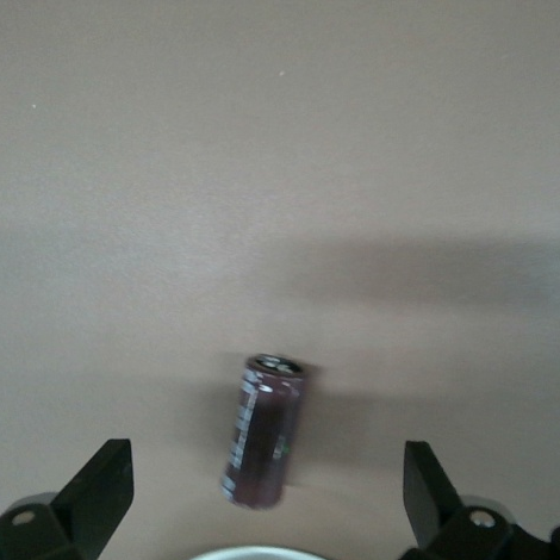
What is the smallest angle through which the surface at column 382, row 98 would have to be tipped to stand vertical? 90°
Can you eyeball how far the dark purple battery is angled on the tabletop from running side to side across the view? 78°
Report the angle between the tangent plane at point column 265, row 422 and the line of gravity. 80°
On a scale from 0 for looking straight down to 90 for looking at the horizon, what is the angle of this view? 8°
